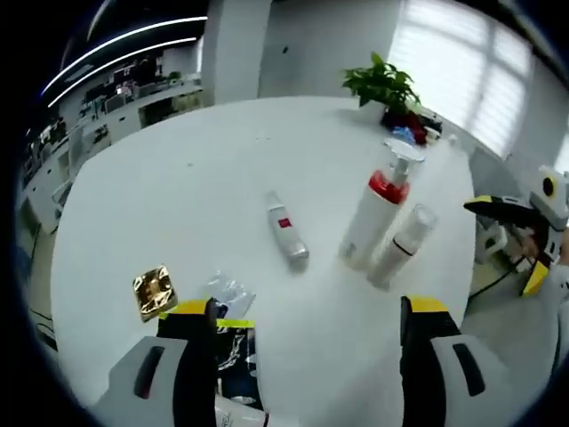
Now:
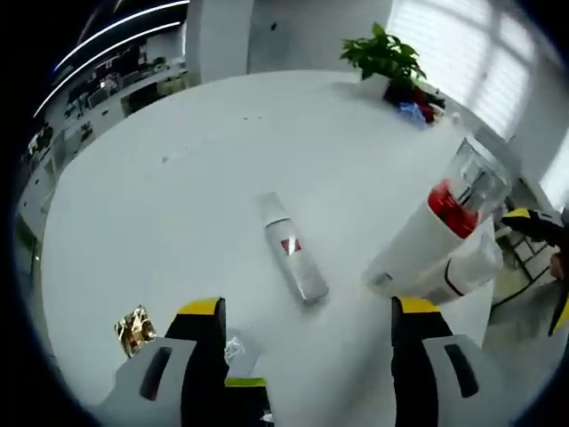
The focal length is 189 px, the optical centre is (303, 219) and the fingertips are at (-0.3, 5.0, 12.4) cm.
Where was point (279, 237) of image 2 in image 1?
[277, 218]
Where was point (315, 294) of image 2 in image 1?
[297, 254]
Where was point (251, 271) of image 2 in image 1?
[253, 243]
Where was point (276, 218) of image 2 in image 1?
[275, 206]
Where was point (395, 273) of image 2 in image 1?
[357, 243]
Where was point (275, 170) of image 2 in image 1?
[277, 178]
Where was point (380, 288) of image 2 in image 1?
[349, 258]
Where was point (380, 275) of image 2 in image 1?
[348, 246]
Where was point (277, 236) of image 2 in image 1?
[276, 217]
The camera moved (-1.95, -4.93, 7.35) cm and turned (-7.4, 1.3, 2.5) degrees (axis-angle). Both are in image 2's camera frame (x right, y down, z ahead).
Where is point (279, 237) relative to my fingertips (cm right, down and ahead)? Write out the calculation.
In image 1: (277, 218)
Lens distortion: small
Corrected for the turn = (277, 218) rotated by (7.4, -1.3, -2.5) degrees = (272, 195)
Shift in y = 195 - 237 = -42 px
Pixels from centre = 195 - 219 = -24 px
Depth = (focal length · move down - pixels from centre · move ahead) / shift = (189 · (-4.93) - (-24) · 7.35) / (-42) = (-931.77 - (-176.4)) / (-42) = -755.37 / (-42) = 18.0 cm
Right of the camera = (x - centre x) · depth / focal length = (279 - 303) · 18.0 / 189 = -2.3 cm
Down from the camera = (y - centre y) · depth / focal length = (237 - 219) · 18.0 / 189 = 1.7 cm
From the fingertips = (right, down, depth) - fingertips = (-2.3, 1.7, 18.0) - (-0.3, 5.0, 12.4) = (-2.0, -3.3, 5.6) cm
Is that point where the fingertips would close? no
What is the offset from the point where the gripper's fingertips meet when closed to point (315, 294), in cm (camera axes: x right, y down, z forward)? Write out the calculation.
In image 1: (297, 254)
Lens distortion: small
Corrected for the turn = (297, 254) rotated by (7.4, -1.3, -2.5) degrees = (294, 230)
Shift in y = 230 - 294 = -64 px
Pixels from centre = 230 - 219 = 11 px
Depth = (focal length · move down - pixels from centre · move ahead) / shift = (189 · (-4.93) - 11 · 7.35) / (-64) = (-931.77 - 80.85) / (-64) = -1012.62 / (-64) = 15.8 cm
Right of the camera ≈ 1.1 cm
Down from the camera ≈ 6.6 cm
From the fingertips = (right, down, depth) - fingertips = (1.1, 6.6, 15.8) - (-0.3, 5.0, 12.4) = (1.4, 1.6, 3.4) cm
Is that point where the fingertips would close? no
